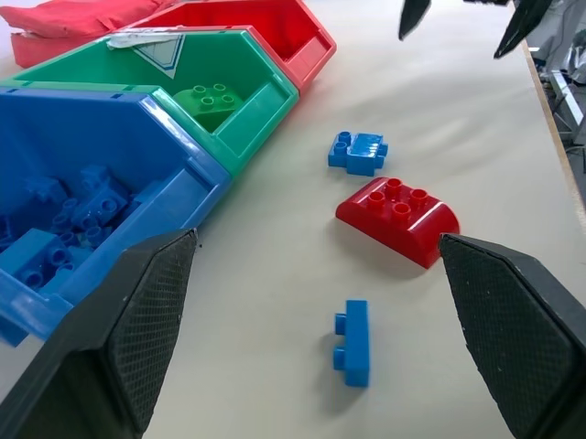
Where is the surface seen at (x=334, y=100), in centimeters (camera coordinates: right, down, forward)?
(4.1, -11.8, 35.0)

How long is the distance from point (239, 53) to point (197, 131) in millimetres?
116

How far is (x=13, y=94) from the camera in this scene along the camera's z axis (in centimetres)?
22.4

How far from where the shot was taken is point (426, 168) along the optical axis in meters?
0.254

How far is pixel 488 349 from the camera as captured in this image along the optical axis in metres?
0.078

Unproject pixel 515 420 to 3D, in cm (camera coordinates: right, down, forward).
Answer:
(4.3, 3.8, 6.8)

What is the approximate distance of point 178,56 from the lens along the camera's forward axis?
0.309 m

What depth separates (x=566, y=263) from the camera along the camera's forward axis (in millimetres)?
179

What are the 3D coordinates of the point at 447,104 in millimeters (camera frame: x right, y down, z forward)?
(137, -104, 319)

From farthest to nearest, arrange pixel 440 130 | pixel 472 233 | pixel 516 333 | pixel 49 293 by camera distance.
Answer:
pixel 440 130
pixel 472 233
pixel 49 293
pixel 516 333

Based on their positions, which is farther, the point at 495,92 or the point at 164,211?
the point at 495,92

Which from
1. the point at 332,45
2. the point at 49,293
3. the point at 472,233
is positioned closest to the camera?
the point at 49,293

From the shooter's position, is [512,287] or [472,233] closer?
[512,287]

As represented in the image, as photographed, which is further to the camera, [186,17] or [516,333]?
[186,17]

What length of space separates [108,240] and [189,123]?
0.276ft

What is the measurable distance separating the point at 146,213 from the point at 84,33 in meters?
0.432

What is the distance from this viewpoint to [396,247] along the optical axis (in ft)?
0.649

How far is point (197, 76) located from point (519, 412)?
32.1cm

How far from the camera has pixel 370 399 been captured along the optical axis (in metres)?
0.142

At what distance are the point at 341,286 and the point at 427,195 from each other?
0.069 metres

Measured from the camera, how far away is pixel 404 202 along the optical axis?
0.666 feet

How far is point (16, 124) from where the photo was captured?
23.6 centimetres
